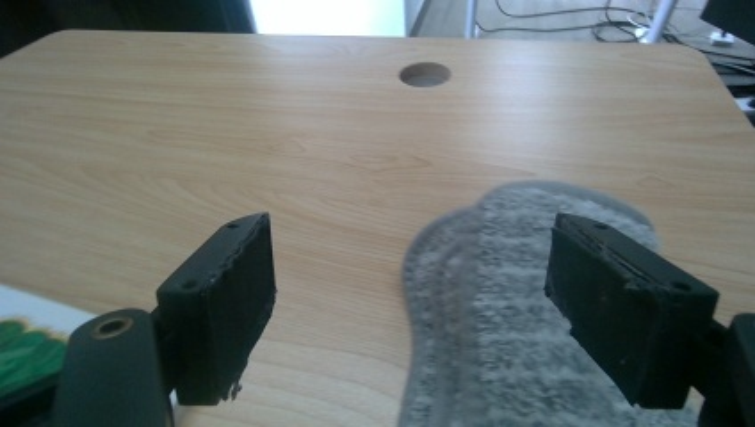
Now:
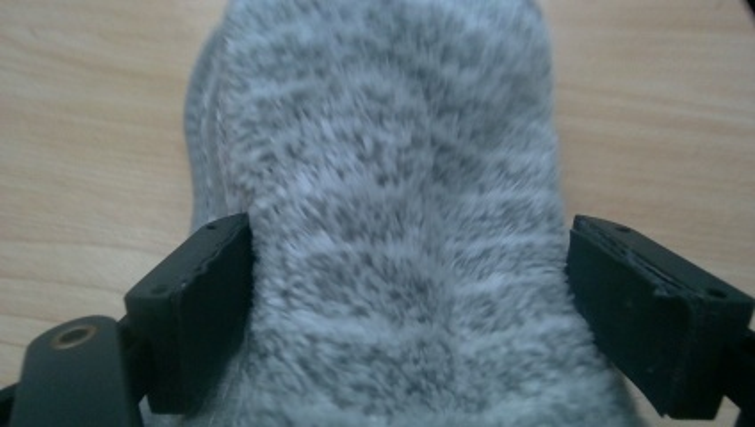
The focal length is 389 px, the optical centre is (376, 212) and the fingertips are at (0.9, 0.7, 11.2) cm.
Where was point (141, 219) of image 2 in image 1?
[372, 336]
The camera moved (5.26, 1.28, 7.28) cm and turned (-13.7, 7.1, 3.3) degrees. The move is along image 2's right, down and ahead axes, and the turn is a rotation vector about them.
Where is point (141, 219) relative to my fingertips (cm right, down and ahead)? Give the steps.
Match in image 1: (372, 336)
Lens distortion: small
With the camera's turn undone = (372, 336) rotated by (13.7, -7.1, -3.3) degrees = (329, 241)
Shift in x = 329 − 141 = 188 px
Pixels from centre = 329 − 376 = -47 px
Depth = (focal length × move right − pixels from centre × move ahead) / shift = (389 × 5.26 − (-47) × 7.28) / 188 = (2046.14 − (-342.16)) / 188 = 2388.3 / 188 = 12.7 cm
Right of the camera = (x − centre x) × depth / focal length = (141 − 376) × 12.7 / 389 = -7.7 cm
Down from the camera = (y − centre y) × depth / focal length = (219 − 212) × 12.7 / 389 = 0.2 cm
From the fingertips = (right, down, depth) − fingertips = (-7.7, 0.2, 12.7) − (0.9, 0.7, 11.2) = (-8.6, -0.5, 1.5) cm
Would the fingertips close on that exact spot? no
